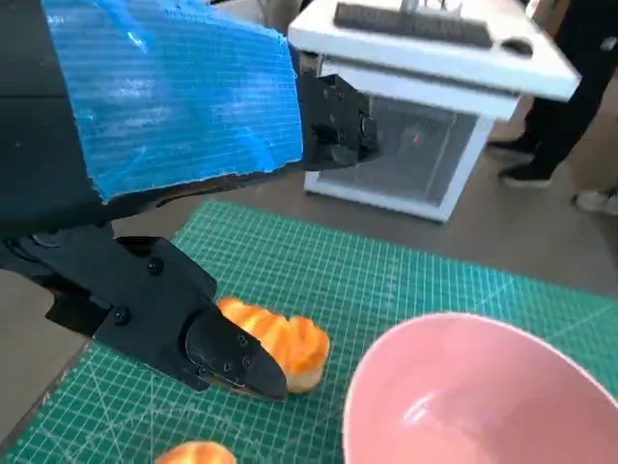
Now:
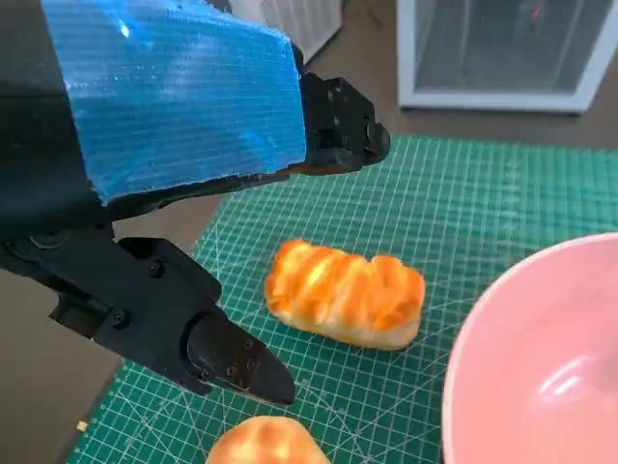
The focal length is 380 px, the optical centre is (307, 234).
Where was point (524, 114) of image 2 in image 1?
[403, 215]
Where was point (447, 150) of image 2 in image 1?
[349, 241]
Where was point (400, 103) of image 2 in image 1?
[305, 186]
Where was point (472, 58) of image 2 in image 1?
[367, 163]
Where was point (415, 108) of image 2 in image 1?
[319, 194]
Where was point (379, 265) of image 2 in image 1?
[296, 324]
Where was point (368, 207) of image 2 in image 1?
[286, 278]
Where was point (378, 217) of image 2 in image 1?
[293, 287]
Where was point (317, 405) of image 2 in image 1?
[236, 436]
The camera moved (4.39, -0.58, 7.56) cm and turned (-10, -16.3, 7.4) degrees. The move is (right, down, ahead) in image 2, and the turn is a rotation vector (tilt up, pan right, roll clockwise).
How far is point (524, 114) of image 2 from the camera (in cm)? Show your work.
Match in image 1: (403, 215)
Lens distortion: small
With the camera's turn undone = (403, 215) rotated by (10, 16.3, -7.4) degrees = (527, 118)
Shift in y = 118 − 114 = 4 px, too small to triangulate
Depth ≈ 138.1 cm
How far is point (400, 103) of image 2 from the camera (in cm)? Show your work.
Match in image 1: (305, 186)
Lens distortion: small
With the camera's turn undone = (305, 186) rotated by (10, 16.3, -7.4) degrees = (407, 106)
Shift in x = 407 − 400 = 7 px, too small to triangulate
Depth ≈ 154.3 cm
